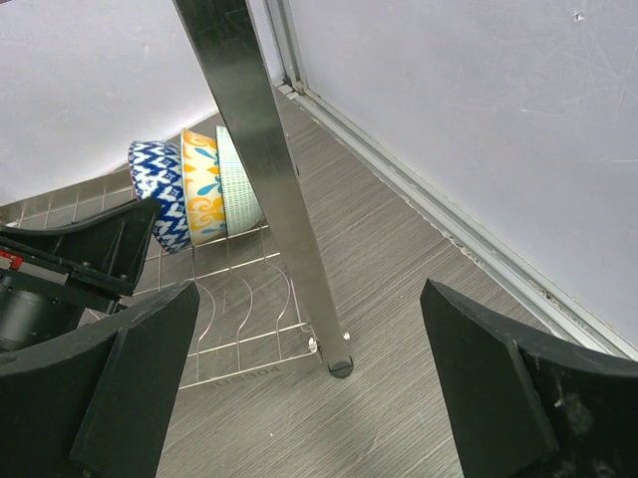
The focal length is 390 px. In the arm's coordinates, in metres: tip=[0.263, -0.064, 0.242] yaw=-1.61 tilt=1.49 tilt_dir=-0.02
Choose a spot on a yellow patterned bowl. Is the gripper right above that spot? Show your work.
Yellow patterned bowl: pixel (200, 159)
Spot straight below the gripper: (363, 418)
Offset right in the picture ≈ -0.123 m
Offset up in the picture ≈ 0.197 m
Picture right, in the arm's axes = (cos(yaw), sin(yaw)) = (cos(-1.61), sin(-1.61)) = (-0.039, -0.999)
Picture up, in the arm's axes = (-sin(yaw), cos(yaw)) = (0.999, -0.039)
Move = offset right × picture right + offset up × picture up = -0.123 × (-0.039, -0.999) + 0.197 × (0.999, -0.039) = (0.202, 0.115) m
New position = tip + move = (0.263, -0.064) + (0.202, 0.115) = (0.465, 0.051) m
Distance to move = √(0.202² + 0.115²) = 0.232 m
Lined up (within 0.02 m)? 0.232 ≥ 0.02, so no
